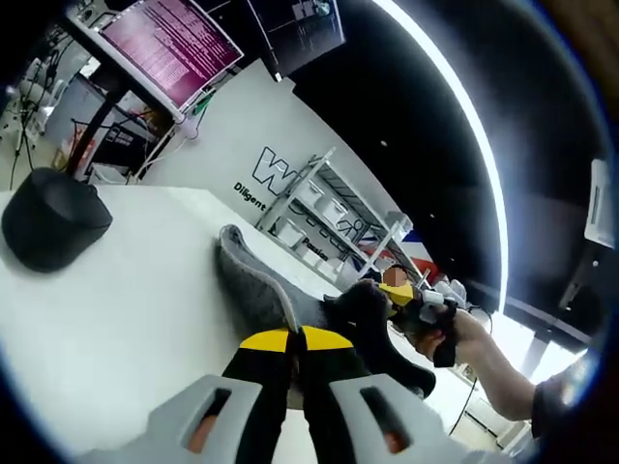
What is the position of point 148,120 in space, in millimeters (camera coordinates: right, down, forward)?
(-1759, -1294, 1552)

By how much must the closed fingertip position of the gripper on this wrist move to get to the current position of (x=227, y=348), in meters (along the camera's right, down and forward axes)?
(-0.052, 0.034, 0.001)

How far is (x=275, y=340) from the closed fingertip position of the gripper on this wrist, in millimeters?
36

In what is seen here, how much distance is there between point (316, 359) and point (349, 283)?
2.02m

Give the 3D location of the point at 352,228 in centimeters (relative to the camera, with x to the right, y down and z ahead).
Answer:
(83.2, -8.2, 332.3)

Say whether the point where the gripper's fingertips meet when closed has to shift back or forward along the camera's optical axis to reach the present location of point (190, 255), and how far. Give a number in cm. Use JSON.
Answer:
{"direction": "forward", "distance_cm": 9.3}

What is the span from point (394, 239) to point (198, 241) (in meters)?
3.10

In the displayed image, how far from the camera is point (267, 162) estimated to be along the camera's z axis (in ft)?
8.67

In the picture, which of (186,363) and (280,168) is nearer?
(186,363)

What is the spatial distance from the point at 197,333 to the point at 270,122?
9.431 ft

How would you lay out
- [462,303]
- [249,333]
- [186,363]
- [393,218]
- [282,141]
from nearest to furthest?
[186,363] → [249,333] → [462,303] → [282,141] → [393,218]

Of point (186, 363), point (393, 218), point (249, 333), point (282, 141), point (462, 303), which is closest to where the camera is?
point (186, 363)

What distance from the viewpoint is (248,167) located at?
256.2 cm

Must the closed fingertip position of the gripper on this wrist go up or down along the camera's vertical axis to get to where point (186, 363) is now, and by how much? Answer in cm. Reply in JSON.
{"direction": "down", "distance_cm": 2.2}

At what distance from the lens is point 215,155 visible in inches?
91.17

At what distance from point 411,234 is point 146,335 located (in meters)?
4.61

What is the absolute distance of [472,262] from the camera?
3152mm

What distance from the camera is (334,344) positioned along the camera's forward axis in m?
0.09

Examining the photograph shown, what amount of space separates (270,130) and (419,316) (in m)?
2.83

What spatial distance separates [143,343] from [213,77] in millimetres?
512

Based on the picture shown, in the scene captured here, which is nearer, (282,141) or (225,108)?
(225,108)

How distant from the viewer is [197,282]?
7.07 inches

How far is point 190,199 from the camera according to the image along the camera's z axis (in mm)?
494

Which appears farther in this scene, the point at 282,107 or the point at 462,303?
the point at 282,107

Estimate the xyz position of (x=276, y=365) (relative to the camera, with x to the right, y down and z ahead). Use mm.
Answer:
(-11, 53, 69)

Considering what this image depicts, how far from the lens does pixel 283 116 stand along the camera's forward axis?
2521 millimetres

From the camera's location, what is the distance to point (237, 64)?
2.37 m
